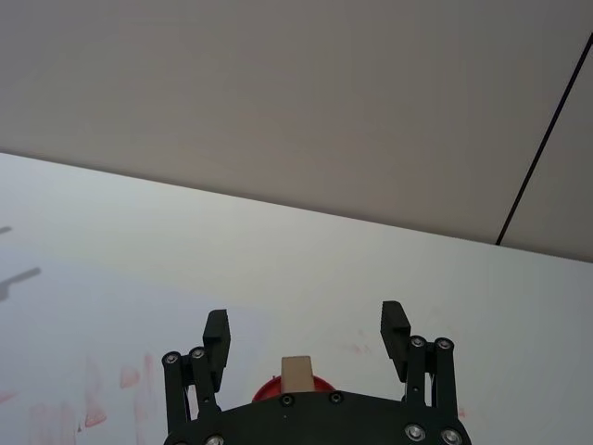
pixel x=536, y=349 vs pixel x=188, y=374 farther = pixel x=536, y=349
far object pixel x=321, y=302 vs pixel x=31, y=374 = pixel x=321, y=302
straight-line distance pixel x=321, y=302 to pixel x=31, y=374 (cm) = 22
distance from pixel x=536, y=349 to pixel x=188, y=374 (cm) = 30
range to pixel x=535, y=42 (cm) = 31
